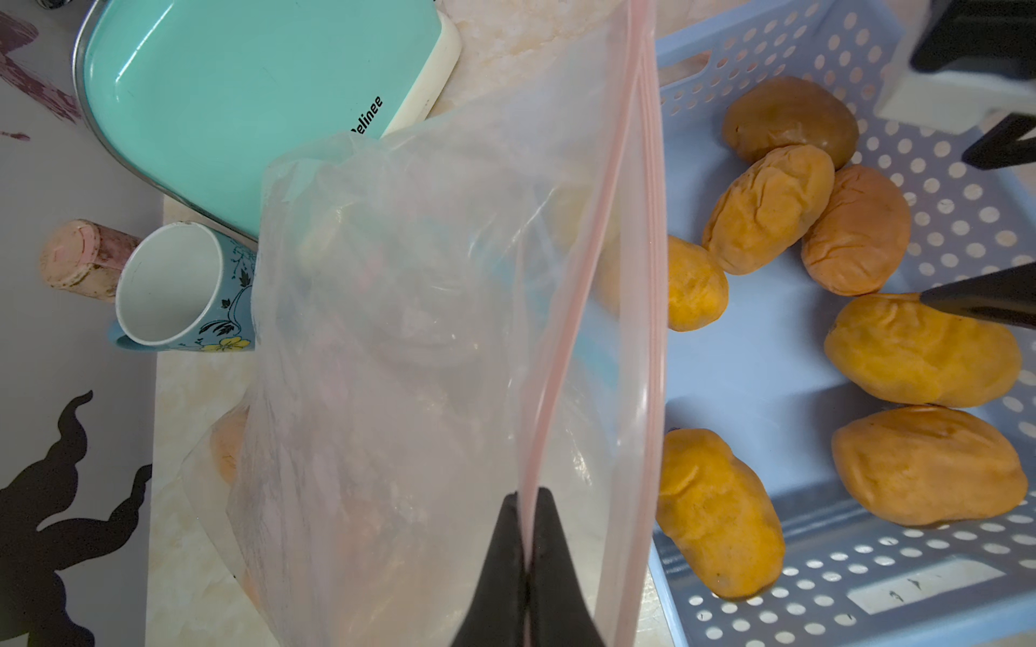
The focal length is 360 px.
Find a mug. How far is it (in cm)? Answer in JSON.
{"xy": [169, 280], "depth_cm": 25.5}
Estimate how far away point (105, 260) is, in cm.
24.6
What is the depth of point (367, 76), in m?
0.28
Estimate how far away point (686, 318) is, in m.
0.24
